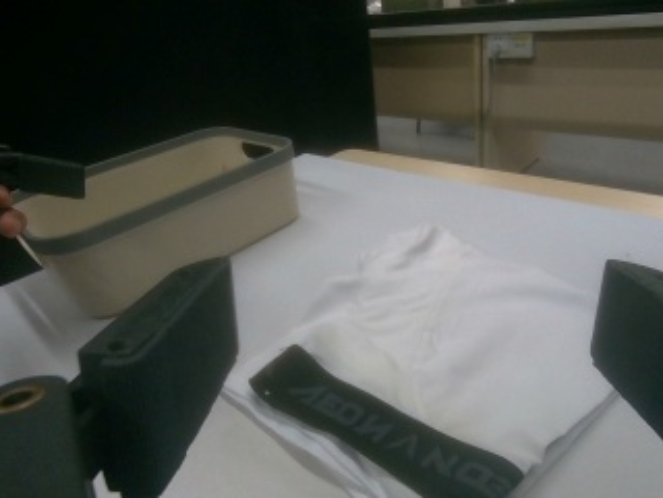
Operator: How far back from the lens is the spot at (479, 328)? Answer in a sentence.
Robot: The spot at (479, 328) appears at a camera distance of 32.4cm.
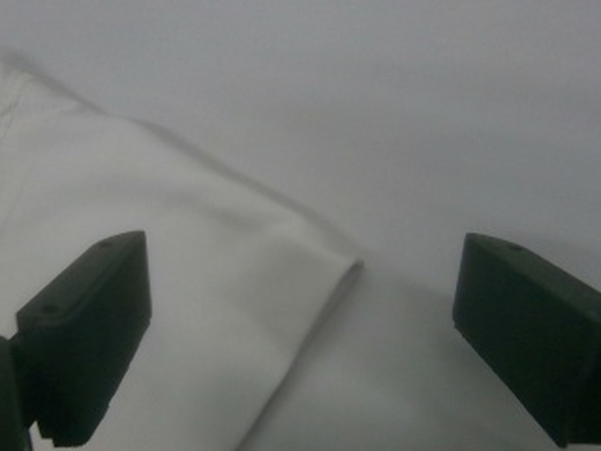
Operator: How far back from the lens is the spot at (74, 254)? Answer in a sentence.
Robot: The spot at (74, 254) appears at a camera distance of 14.7cm.
